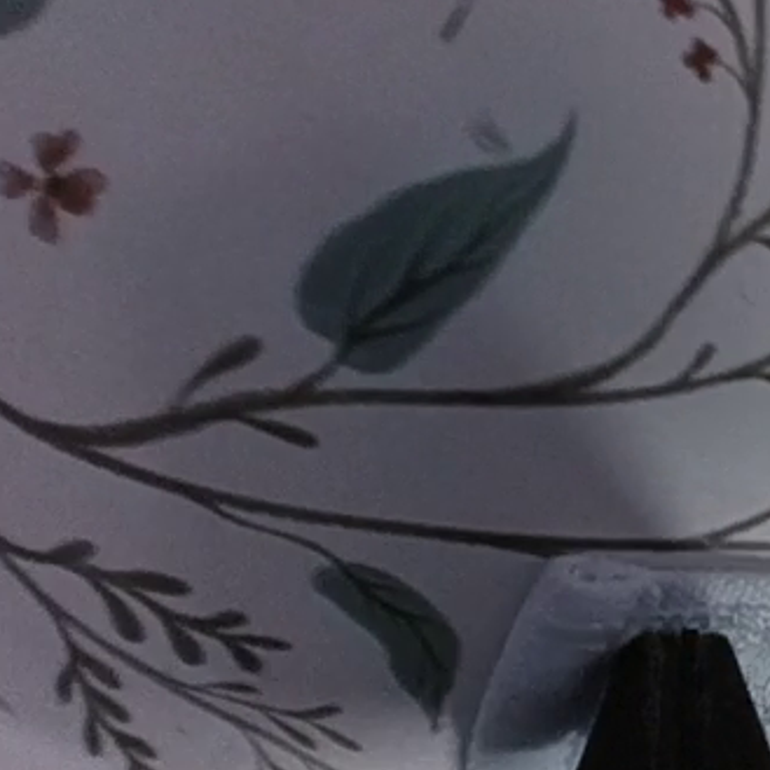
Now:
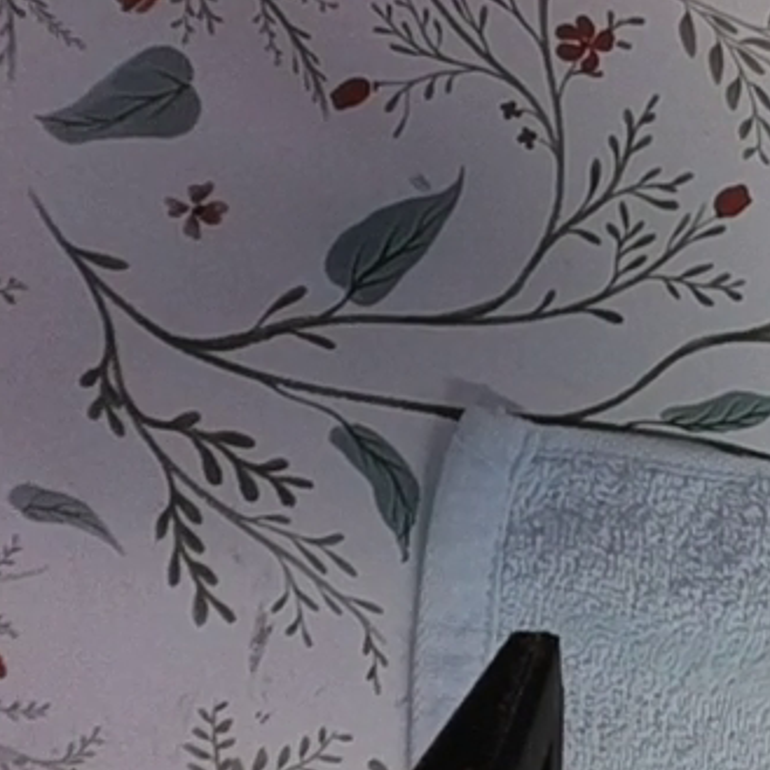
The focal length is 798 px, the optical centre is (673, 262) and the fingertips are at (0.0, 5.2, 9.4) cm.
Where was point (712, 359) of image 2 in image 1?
out of view
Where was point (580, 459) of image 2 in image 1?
[717, 615]
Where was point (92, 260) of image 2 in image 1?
out of view
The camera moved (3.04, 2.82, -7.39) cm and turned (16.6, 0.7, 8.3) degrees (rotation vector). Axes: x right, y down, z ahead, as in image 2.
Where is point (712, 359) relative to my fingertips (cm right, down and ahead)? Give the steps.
Match in image 1: out of view, so can't triangulate
Estimated depth ≈ 16.9 cm
Right of the camera = (x - centre x) * depth / focal length = (712 - 673) * 16.9 / 798 = 0.8 cm
Down from the camera = (y - centre y) * depth / focal length = (359 - 262) * 16.9 / 798 = 2.1 cm
Offset = (right, down, depth) - fingertips = (0.8, 2.1, 16.9) - (0.0, 5.2, 9.4) = (0.8, -3.1, 7.5) cm
Between the fingers? no
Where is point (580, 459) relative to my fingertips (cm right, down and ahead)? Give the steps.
Match in image 1: (717, 615)
Lens distortion: large, but it mostly cancels out here
With the camera's turn undone = (717, 615) rotated by (-16.6, -0.7, -8.3) degrees = (795, 929)
Shift in y = 929 - 459 = 470 px
Pixels from centre = 929 - 262 = 667 px
Depth = (focal length * move down - pixels from centre * move ahead) / shift = (798 * 2.82 - 667 * (-7.39)) / 470 = (2250.36 - (-4929.13)) / 470 = 7179.49 / 470 = 15.3 cm
Right of the camera = (x - centre x) * depth / focal length = (580 - 673) * 15.3 / 798 = -1.8 cm
Down from the camera = (y - centre y) * depth / focal length = (459 - 262) * 15.3 / 798 = 3.8 cm
Offset = (right, down, depth) - fingertips = (-1.8, 3.8, 15.3) - (0.0, 5.2, 9.4) = (-1.8, -1.4, 5.9) cm
Between the fingers? no
